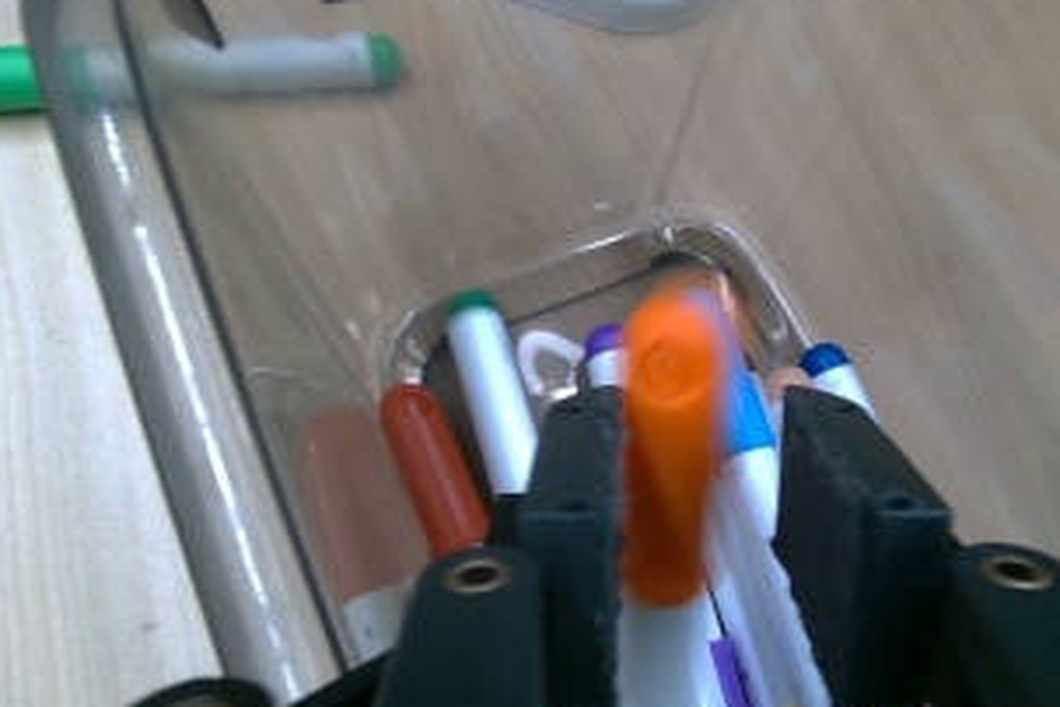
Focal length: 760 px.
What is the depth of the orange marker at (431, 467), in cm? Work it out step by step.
Actual span ≈ 1.6 cm
Endpoints: (402, 479), (461, 456)
Apparent span = √((461 − 402)² + (479 − 456)²) = 63 px
Depth = focal length × actual span ÷ apparent span = 760 × 1.6 ÷ 63 = 19.3 cm
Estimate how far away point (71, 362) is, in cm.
20.0
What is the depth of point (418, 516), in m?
0.192
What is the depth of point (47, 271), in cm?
20.7
